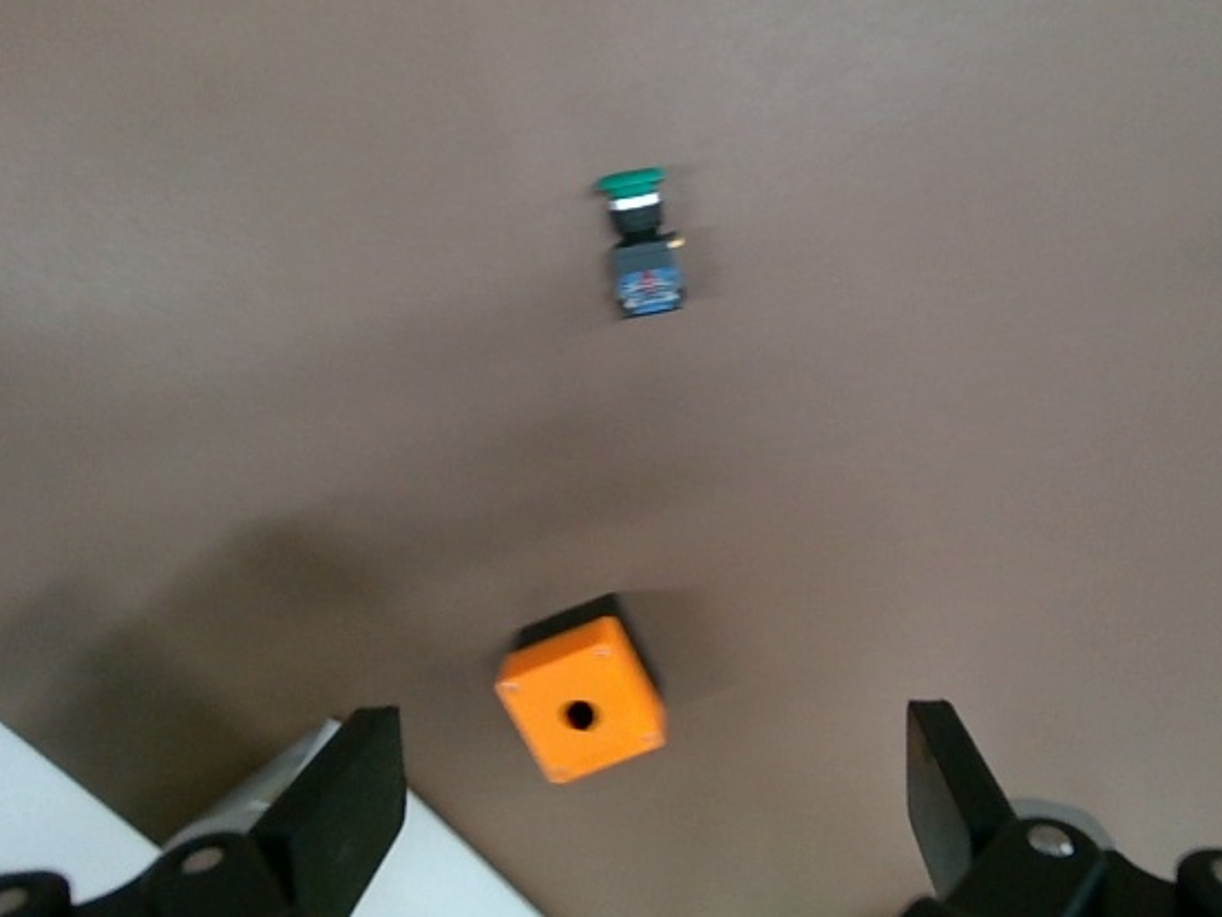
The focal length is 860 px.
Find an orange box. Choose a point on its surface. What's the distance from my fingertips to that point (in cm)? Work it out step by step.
Where the fingertips would meet: pixel (656, 717), depth ≈ 16.4 cm
Orange box: pixel (577, 690), depth ≈ 50.4 cm
Forward = object depth - fingertip depth = 50.4 - 16.4 = 34.0 cm
Right of the fingertips ≈ -6.9 cm
Down from the fingertips ≈ 10.9 cm
Straight-line distance = sqrt(forward^2 + right^2 + down^2) = sqrt(34.0^2 + (-6.9)^2 + 10.9^2) = 36.4 cm
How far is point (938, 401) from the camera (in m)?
0.53
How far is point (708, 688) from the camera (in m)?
0.58
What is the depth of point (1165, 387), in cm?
53.0
